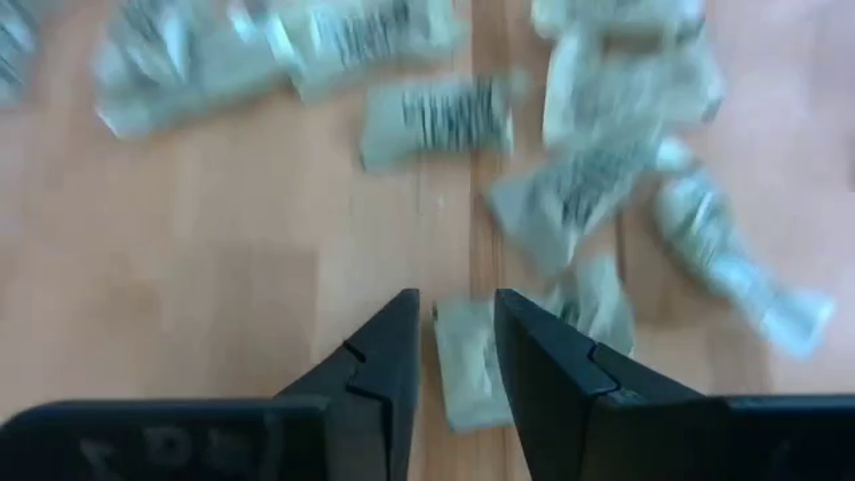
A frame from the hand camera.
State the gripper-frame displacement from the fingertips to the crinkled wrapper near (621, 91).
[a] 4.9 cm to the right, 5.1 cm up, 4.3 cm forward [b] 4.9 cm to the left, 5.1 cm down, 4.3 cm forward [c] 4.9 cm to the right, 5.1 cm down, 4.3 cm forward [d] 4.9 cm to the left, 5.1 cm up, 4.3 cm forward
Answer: a
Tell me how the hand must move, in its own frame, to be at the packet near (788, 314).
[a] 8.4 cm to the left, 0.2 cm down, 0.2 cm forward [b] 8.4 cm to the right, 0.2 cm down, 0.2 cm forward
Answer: b
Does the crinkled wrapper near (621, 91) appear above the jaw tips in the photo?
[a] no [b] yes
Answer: b
